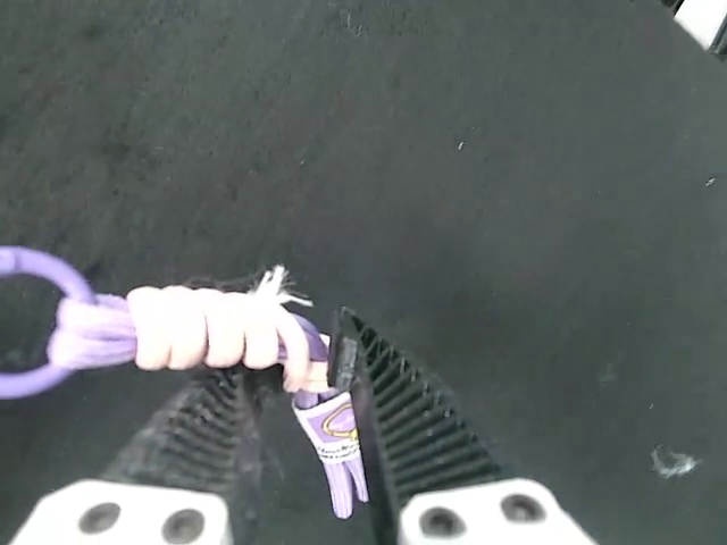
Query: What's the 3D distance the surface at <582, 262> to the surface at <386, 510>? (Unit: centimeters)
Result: 17.1 centimeters
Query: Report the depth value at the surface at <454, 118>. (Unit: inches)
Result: 8.1 inches
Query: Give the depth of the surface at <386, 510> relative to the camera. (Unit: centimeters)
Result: 8.3 centimeters
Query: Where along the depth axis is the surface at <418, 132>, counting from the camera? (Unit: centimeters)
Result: 20.3 centimeters
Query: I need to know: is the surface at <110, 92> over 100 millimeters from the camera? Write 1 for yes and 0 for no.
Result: 1
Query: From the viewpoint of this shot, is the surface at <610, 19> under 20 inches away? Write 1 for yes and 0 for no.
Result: 1
